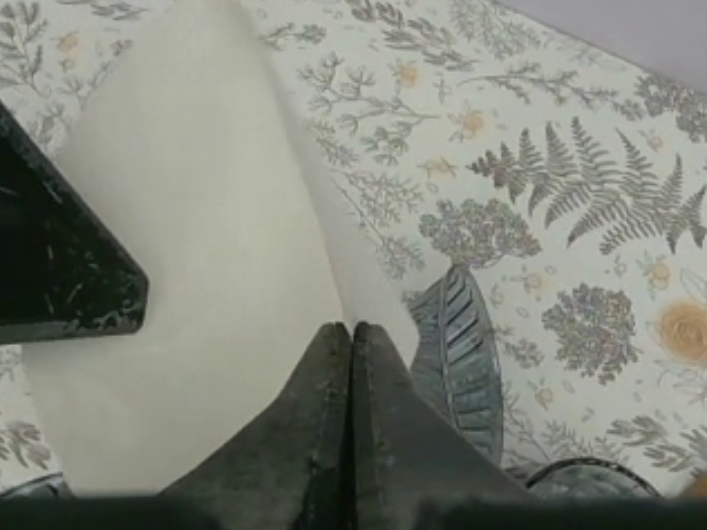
The range from the camera to point column 106, row 25 is 61 centimetres.
Looking through the camera, point column 370, row 188 is about 56 centimetres away.
Point column 59, row 383 has a depth from the camera of 19 centimetres.
